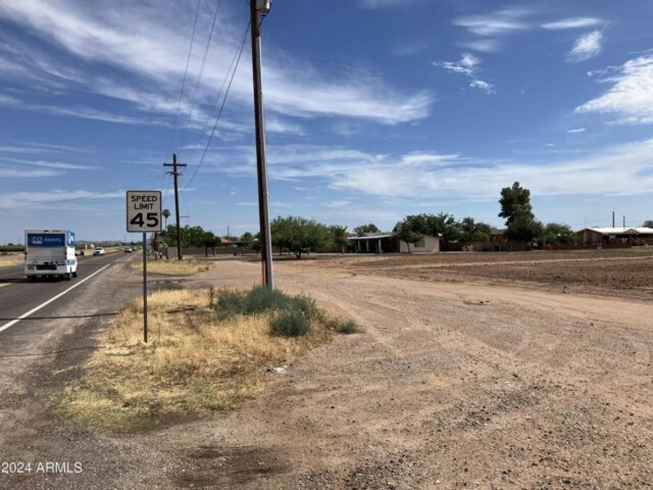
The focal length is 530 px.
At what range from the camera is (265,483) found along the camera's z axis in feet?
14.1

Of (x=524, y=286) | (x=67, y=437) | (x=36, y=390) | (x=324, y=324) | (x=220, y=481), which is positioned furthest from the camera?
(x=524, y=286)

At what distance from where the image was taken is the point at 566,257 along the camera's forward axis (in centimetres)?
5897

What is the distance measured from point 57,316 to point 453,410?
1284cm

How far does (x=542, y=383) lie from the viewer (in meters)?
7.10

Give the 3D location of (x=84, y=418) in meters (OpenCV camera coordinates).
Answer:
(-2.69, 1.93, 5.94)

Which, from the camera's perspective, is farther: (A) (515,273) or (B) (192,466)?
(A) (515,273)

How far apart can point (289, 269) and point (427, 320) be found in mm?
32750

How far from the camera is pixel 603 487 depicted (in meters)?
4.08

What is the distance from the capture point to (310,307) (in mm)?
13398

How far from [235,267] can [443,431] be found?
46008mm

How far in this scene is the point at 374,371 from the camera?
8.02 m

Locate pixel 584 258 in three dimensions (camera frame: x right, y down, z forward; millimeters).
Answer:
(27294, 1409, 56469)

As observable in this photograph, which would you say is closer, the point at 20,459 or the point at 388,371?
the point at 20,459

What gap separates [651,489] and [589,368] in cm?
410

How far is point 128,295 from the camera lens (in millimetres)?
22031

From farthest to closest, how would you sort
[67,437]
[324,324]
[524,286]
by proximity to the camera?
1. [524,286]
2. [324,324]
3. [67,437]

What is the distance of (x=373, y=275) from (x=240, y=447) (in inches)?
1227

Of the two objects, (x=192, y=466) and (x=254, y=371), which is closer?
(x=192, y=466)

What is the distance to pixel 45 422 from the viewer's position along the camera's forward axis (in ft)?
19.2

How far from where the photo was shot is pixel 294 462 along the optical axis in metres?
4.71

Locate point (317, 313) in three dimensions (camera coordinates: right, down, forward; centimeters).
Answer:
(-22, 168, 1314)

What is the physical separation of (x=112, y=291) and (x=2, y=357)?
15.5m
